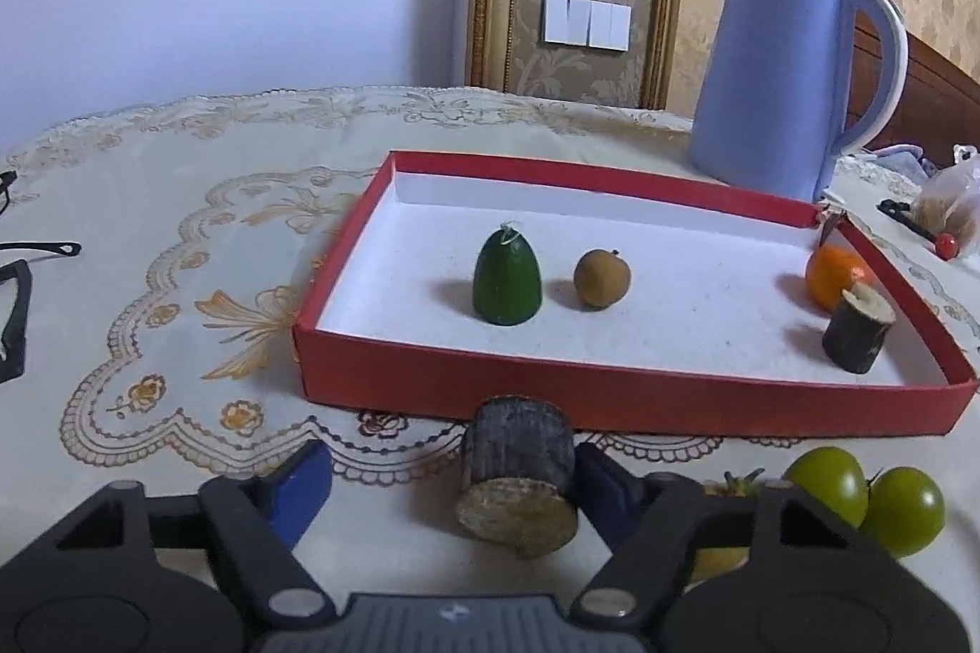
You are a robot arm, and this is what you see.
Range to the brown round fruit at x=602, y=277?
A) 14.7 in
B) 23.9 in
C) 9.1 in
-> C
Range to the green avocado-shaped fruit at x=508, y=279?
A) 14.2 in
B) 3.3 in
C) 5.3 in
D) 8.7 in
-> D
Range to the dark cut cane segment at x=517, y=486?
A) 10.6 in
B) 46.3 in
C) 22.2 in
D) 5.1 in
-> D
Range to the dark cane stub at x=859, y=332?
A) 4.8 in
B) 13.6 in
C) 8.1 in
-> C
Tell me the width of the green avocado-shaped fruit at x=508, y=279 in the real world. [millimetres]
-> 29 mm.
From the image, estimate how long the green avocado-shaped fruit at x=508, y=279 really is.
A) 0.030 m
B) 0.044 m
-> B
